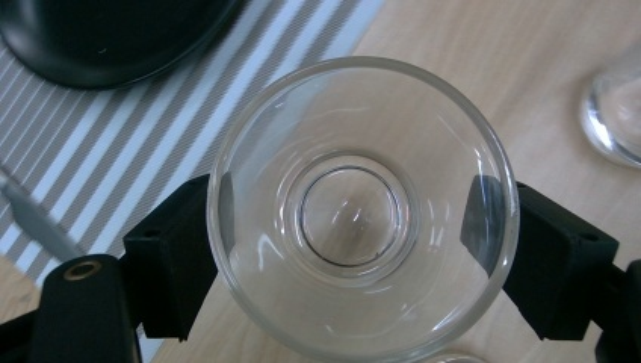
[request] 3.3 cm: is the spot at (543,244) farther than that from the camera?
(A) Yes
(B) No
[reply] A
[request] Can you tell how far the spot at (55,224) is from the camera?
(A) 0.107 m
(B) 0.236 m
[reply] B
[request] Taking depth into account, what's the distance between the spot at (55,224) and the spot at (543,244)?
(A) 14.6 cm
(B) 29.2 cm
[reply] B
